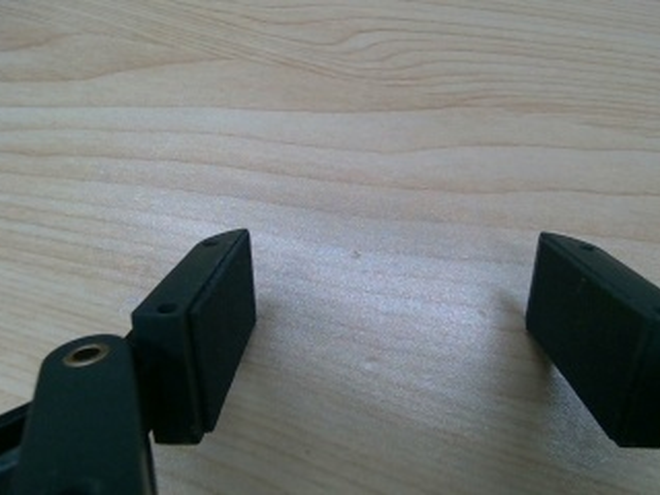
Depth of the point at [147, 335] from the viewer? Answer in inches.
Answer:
about 2.6 inches
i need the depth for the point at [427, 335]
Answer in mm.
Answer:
about 105 millimetres
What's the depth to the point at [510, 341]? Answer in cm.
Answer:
about 10.3 centimetres
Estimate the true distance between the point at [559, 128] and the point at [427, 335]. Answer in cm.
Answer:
about 7.9 centimetres
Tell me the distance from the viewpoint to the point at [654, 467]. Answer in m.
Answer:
about 0.089 metres
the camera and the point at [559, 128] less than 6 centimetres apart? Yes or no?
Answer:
no
